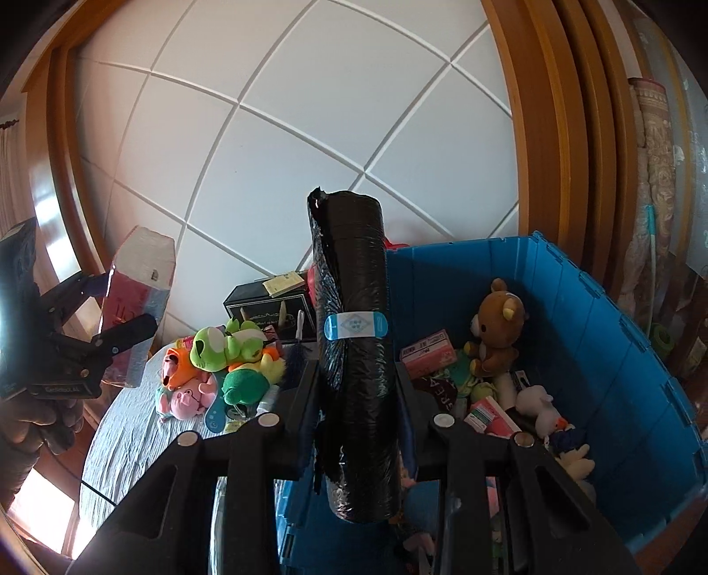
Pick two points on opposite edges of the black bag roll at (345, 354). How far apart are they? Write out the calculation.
Physical size ≈ 2.8 cm
Edges: (319, 356), (392, 353)
Size in the image = √((392 - 319)² + (356 - 353)²) = 73 px
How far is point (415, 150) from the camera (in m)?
0.645
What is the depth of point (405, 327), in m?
0.622
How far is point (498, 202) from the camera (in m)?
0.703
